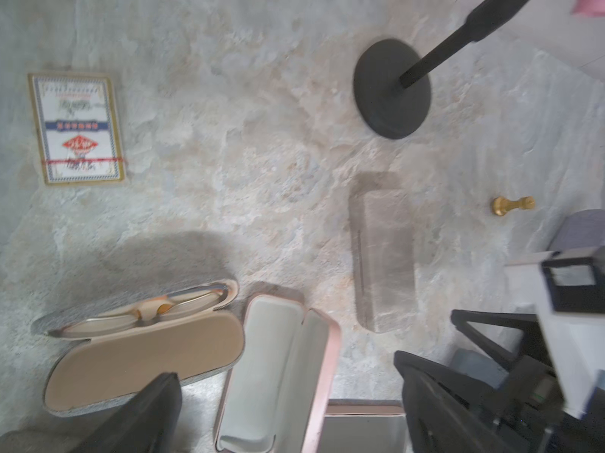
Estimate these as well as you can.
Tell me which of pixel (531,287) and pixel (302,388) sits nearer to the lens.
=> Pixel (531,287).
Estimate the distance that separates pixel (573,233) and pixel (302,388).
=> 51.7 cm.
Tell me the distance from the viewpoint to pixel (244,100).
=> 27.9 cm.
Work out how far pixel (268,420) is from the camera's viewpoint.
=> 28.1 cm.
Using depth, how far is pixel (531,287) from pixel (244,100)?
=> 29.7 cm.
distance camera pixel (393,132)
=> 33.5 cm.
